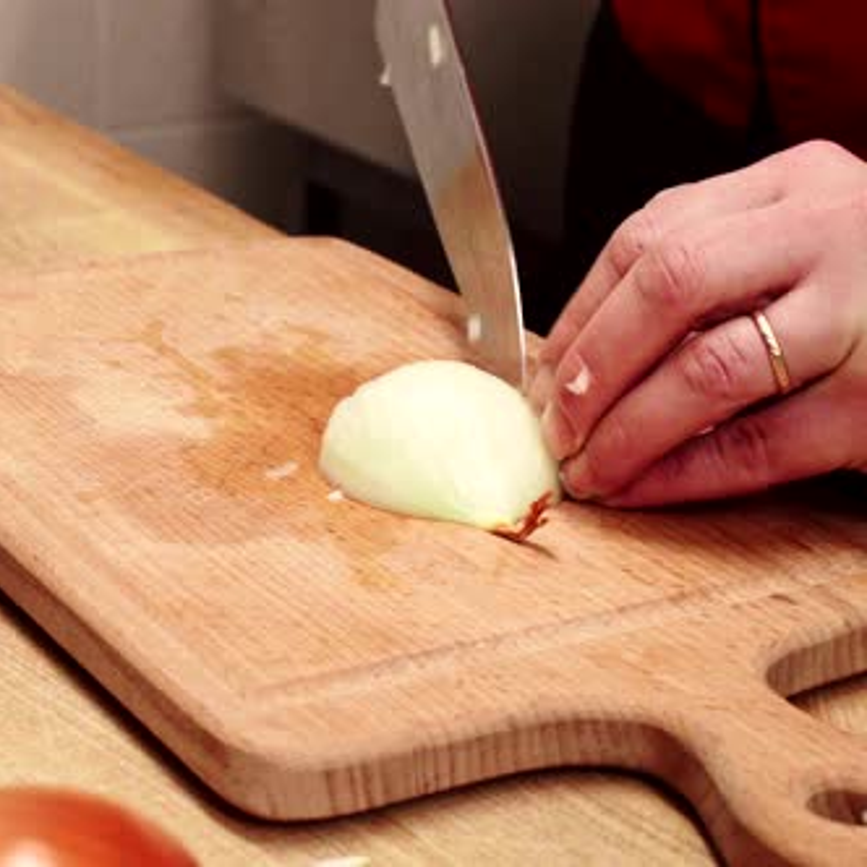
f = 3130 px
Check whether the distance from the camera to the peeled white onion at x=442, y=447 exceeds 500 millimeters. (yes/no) Yes
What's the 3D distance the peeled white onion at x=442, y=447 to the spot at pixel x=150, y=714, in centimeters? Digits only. 15.0
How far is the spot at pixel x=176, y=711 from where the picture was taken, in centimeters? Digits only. 73.3
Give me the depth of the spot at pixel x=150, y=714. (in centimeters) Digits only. 74.3
